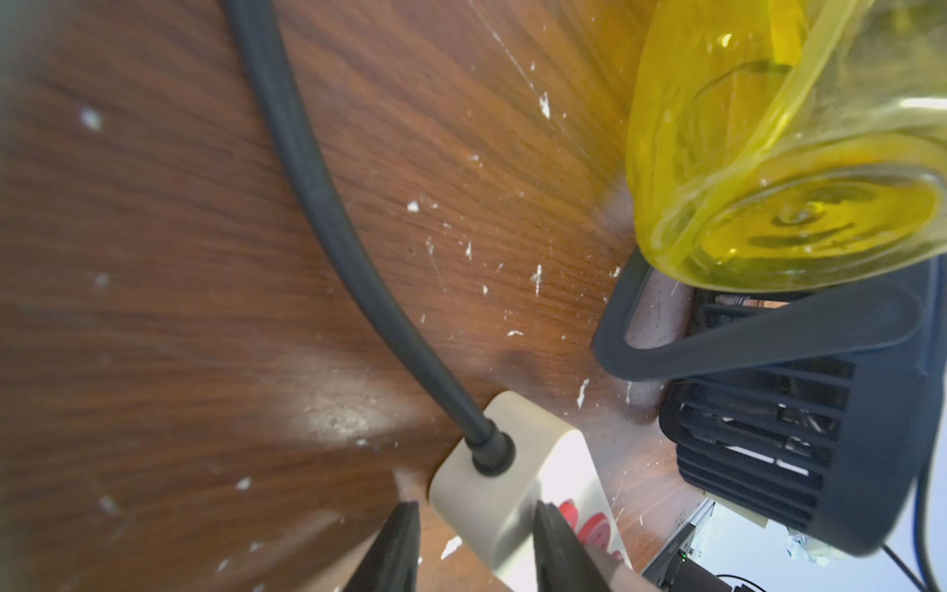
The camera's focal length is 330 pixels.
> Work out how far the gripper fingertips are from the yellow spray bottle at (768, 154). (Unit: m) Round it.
0.11
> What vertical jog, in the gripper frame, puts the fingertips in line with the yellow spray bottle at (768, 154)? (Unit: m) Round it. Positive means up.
0.09
